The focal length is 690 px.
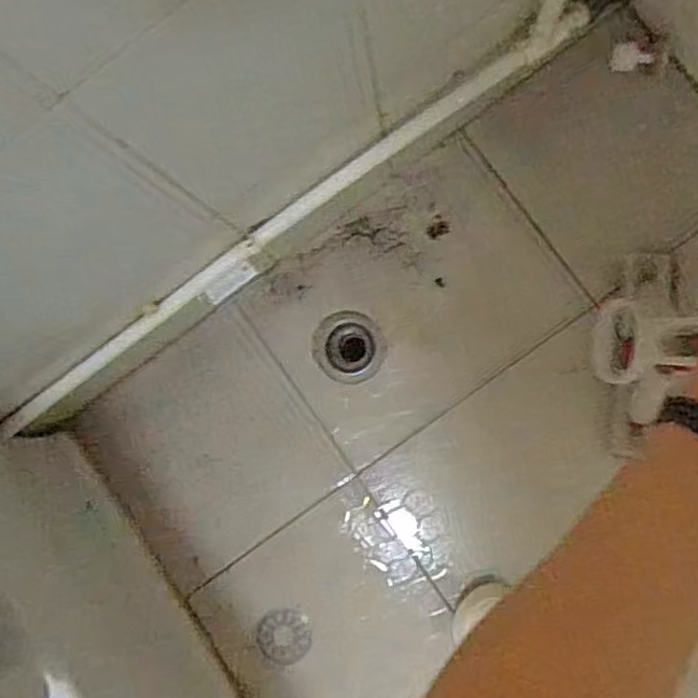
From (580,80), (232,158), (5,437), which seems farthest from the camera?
(580,80)

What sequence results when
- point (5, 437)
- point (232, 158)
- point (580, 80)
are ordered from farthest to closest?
1. point (580, 80)
2. point (5, 437)
3. point (232, 158)

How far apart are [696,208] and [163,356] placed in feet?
2.523

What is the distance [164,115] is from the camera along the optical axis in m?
0.700

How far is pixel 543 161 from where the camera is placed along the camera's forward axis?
95.7cm

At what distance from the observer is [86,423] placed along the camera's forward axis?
0.942 meters

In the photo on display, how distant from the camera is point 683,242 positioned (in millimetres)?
947

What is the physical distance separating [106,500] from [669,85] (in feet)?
3.126

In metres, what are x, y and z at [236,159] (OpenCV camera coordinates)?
(-0.124, -0.208, 0.757)

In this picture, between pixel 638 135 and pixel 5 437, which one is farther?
pixel 638 135

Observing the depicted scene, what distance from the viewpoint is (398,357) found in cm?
98.9

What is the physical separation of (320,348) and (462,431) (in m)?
0.238

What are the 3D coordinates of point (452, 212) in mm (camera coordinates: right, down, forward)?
(145, -189, 958)

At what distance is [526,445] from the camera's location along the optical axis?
39.25 inches

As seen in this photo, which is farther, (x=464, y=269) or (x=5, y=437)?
(x=464, y=269)

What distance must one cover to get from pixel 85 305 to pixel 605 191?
0.721 m

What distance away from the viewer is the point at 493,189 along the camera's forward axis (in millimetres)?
956

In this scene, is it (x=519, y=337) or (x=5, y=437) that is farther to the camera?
(x=519, y=337)

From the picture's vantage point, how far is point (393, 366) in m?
0.989

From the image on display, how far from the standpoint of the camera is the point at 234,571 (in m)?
0.992

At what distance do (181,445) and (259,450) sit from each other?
0.371ft

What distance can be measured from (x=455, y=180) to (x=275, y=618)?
2.181ft

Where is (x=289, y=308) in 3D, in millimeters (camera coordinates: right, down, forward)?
(-86, -58, 988)
